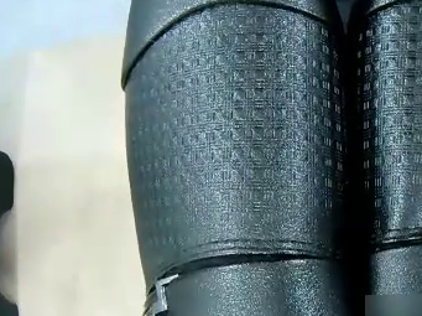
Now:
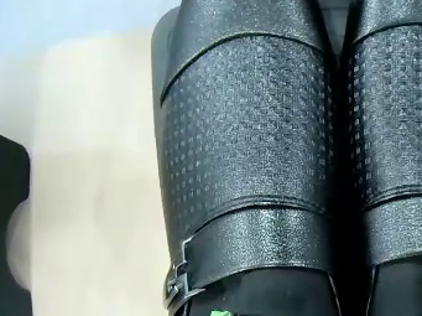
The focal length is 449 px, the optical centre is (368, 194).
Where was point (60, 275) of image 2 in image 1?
[46, 288]
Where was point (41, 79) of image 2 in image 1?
[24, 85]
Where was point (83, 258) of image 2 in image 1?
[69, 270]
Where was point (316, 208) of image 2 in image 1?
moved
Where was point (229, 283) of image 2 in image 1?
moved
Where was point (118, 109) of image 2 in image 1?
[102, 114]
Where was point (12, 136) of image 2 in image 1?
out of view
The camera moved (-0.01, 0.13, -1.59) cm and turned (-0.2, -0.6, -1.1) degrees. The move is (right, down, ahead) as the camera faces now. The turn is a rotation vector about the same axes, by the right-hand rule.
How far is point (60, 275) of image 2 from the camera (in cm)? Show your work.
Same point in image 1: (46, 288)
Lens distortion: too large to triangulate
Depth ≈ 30.5 cm
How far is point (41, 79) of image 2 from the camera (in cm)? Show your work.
Same point in image 1: (24, 85)
Lens distortion: too large to triangulate
Depth ≈ 31.7 cm
